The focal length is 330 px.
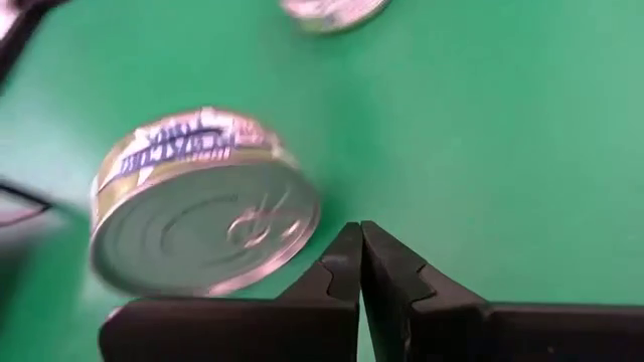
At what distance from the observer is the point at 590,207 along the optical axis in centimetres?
12.6

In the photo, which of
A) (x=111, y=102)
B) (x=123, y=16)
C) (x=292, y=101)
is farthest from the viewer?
(x=123, y=16)

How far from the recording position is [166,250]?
0.387 feet

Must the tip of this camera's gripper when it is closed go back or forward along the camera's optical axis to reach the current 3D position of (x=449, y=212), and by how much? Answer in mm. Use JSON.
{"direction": "forward", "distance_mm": 34}

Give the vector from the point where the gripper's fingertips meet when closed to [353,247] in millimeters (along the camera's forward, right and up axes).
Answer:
(-24, -3, 2)

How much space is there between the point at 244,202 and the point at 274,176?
0.015m

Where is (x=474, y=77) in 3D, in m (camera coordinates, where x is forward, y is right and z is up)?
(0.172, 0.079, 0.057)

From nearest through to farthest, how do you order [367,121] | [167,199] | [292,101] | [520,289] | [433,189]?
[167,199] < [520,289] < [433,189] < [367,121] < [292,101]

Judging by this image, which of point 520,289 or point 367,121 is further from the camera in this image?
point 367,121

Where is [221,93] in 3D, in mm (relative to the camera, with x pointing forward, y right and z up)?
(243, -77, 68)

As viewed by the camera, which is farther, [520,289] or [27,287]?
[27,287]

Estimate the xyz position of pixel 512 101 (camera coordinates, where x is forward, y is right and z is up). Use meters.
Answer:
(0.158, 0.092, 0.041)

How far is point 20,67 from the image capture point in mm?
415

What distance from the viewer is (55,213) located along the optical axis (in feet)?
0.804

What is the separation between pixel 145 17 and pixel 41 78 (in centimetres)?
14.7

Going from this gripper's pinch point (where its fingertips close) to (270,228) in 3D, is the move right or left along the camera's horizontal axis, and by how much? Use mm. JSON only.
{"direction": "left", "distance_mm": 33}

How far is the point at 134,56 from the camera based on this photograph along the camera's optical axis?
320 mm

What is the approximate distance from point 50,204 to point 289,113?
0.679 ft

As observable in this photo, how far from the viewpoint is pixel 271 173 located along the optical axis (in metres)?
0.112

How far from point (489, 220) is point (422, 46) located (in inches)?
4.54

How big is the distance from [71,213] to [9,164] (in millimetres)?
139

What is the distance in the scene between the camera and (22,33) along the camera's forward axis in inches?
18.14

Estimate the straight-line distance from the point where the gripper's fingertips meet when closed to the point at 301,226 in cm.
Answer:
3.8

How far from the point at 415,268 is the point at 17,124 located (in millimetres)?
446

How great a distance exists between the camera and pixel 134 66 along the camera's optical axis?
311 millimetres

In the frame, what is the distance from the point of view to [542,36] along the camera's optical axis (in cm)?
17.0

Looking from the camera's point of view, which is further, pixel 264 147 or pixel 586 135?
pixel 586 135
